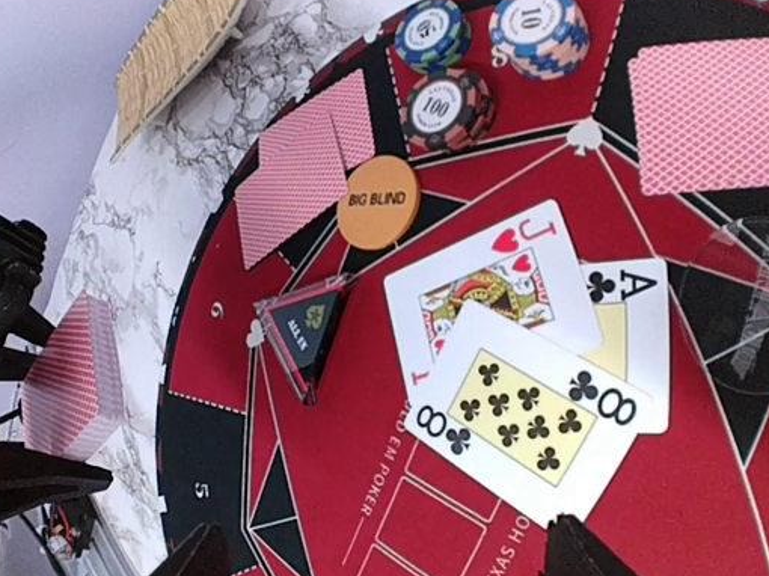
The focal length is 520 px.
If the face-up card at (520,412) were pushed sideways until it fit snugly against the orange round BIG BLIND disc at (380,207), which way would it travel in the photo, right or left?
Left
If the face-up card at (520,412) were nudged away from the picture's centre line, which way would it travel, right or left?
Right
